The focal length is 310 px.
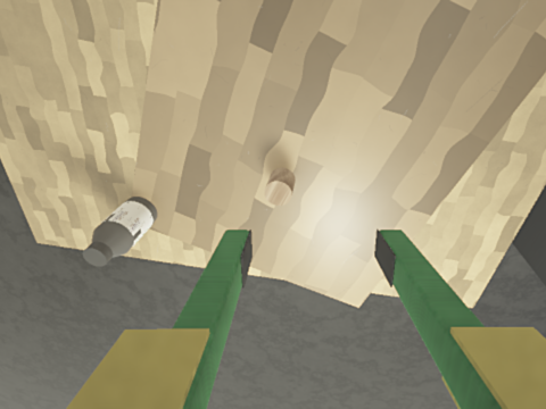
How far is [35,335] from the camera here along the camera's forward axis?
2.00 m

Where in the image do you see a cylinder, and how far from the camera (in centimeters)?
(280, 186), 38.9 centimeters

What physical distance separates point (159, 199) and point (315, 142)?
250 mm

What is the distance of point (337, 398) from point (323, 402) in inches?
4.14

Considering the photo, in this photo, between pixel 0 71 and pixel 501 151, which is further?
pixel 0 71

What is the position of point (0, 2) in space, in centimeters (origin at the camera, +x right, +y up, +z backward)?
(-30.4, 22.7, -37.8)

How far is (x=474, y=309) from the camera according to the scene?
4.347ft

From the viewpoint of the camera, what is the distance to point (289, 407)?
2000mm

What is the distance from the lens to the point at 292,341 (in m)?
1.65

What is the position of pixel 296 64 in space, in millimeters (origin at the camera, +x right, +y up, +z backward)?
(27, 158, -350)

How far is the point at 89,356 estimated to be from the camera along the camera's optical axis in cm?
203.4

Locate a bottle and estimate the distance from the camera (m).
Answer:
(121, 231), 0.425 m

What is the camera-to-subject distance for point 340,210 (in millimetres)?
438

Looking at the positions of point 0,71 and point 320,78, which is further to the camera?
point 0,71

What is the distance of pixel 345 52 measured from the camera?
33.5 centimetres

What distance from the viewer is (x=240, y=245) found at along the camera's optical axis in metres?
0.14

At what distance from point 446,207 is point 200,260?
39.0 cm

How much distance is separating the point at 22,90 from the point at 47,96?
3.3 centimetres
